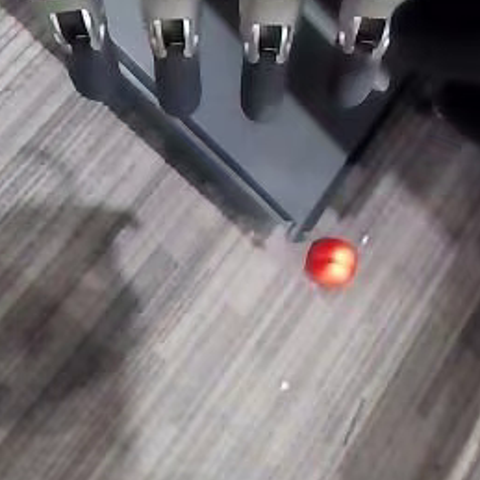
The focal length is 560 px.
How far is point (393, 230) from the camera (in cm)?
81.4
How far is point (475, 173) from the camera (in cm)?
88.3
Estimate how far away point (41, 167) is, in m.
0.622
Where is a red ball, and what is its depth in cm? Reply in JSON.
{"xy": [328, 256], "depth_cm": 70.9}
